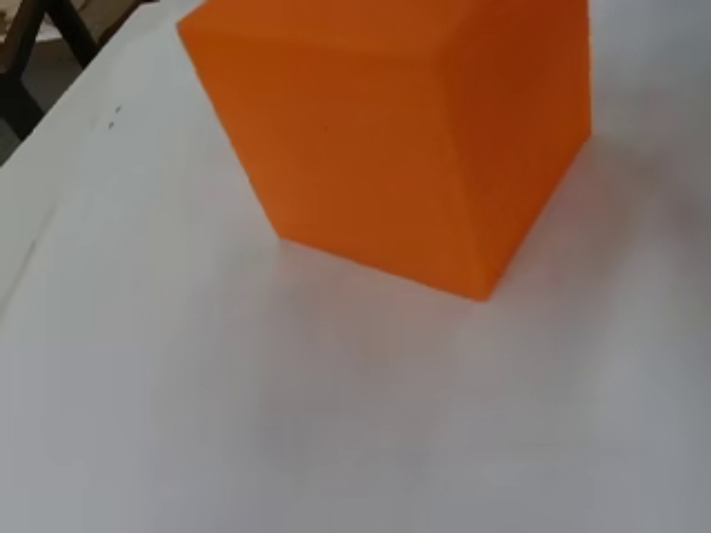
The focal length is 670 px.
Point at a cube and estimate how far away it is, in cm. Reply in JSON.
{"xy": [401, 134], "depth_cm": 10.2}
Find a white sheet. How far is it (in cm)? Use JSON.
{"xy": [334, 423], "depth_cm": 11.4}
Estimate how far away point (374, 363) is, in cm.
11.9
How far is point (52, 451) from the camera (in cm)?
12.6
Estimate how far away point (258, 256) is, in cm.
14.5
